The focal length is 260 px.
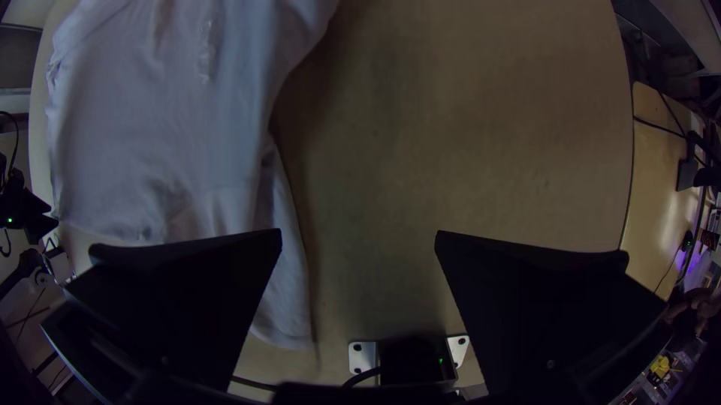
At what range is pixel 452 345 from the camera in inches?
7.77

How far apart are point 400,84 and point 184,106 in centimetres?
17.4

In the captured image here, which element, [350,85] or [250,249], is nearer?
[250,249]

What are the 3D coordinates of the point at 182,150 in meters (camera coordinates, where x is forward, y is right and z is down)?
(0.181, -0.148, -0.018)

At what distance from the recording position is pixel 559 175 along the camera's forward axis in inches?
6.73

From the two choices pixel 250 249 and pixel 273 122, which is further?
pixel 273 122

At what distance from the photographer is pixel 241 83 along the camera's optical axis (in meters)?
0.165

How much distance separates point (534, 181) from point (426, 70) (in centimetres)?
12.3

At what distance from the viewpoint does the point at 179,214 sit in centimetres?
18.5

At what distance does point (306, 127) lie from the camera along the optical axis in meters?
0.176

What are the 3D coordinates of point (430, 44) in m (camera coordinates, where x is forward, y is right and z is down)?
(0.162, 0.051, -0.090)

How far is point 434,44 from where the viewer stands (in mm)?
162

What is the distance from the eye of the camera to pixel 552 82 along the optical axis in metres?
0.160

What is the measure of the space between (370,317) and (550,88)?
246mm

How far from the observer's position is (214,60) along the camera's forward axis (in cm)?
16.7

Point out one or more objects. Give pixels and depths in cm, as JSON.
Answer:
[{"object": "shirt", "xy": [150, 134], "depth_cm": 18.1}]

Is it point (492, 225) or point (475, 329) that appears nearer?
point (475, 329)

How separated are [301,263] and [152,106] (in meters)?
0.197
